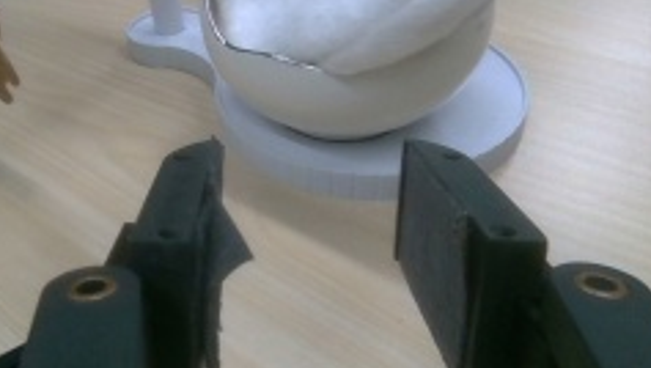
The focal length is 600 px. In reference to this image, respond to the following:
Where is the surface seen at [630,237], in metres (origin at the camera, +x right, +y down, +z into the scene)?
(0.125, 0.022, 0.265)

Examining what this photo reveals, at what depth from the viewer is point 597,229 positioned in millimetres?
268

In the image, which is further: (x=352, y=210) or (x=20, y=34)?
(x=20, y=34)

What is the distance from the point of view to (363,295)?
0.239 m

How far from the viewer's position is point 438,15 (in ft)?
0.662

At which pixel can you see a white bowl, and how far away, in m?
(322, 100), 0.243 m

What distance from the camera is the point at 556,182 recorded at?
0.291 meters

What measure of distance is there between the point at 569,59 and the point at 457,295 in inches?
13.20

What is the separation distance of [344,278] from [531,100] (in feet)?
0.550

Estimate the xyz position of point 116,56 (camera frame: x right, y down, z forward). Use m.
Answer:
(-0.140, -0.085, 0.382)

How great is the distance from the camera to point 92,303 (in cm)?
6.4

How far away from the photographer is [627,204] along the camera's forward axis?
0.919ft

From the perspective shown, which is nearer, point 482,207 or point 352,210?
point 482,207

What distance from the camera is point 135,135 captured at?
12.42 inches

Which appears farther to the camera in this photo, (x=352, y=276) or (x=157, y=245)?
(x=352, y=276)

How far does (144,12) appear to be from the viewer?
1.317ft

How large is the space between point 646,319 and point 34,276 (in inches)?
9.23

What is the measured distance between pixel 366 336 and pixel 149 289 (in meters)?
0.162
